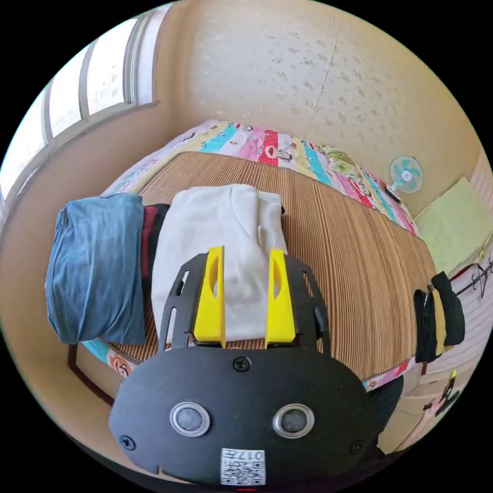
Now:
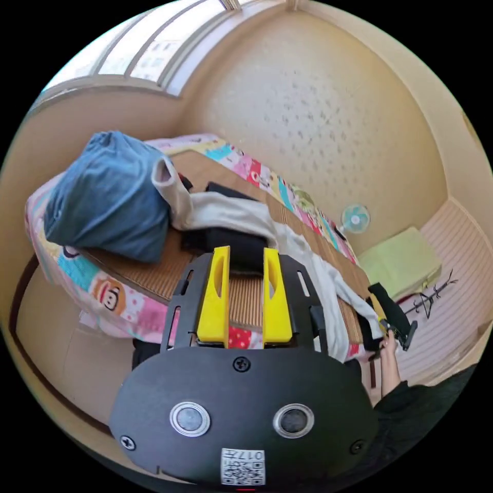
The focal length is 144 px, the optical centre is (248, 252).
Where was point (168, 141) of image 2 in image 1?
[154, 156]
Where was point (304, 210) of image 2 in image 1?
[345, 175]
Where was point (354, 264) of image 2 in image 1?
[414, 235]
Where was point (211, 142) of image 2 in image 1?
[209, 131]
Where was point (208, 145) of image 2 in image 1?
[205, 136]
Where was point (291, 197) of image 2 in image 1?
[325, 163]
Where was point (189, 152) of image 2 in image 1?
[179, 157]
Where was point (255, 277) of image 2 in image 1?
hidden
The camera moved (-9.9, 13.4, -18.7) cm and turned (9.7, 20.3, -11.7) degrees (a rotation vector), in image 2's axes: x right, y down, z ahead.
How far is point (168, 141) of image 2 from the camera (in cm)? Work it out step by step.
In image 1: (154, 156)
Lens distortion: too large to triangulate
Depth by eye ~ 71.8 cm
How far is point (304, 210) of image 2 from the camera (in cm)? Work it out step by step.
In image 1: (345, 175)
Lens distortion: too large to triangulate
Depth by eye ~ 137.0 cm
